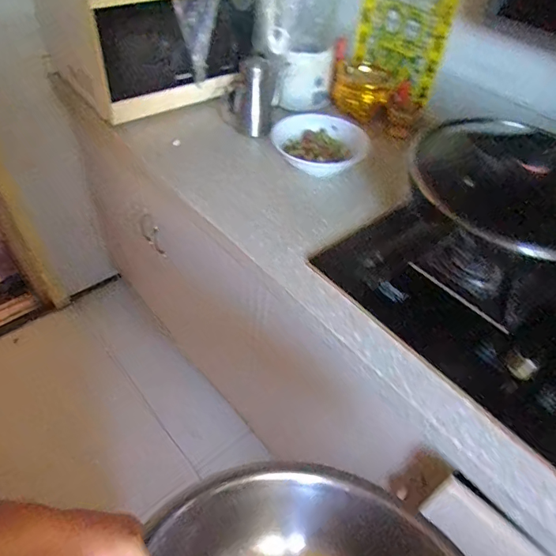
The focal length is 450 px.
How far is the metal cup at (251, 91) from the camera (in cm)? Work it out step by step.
Endpoints: (257, 55), (250, 137)
Actual span ≈ 18.0 cm
Apparent span = √((257 - 250)² + (137 - 55)²) = 82 px
Distance = focal length × actual span / apparent span = 450 × 18.0 / 82 = 98.8 cm
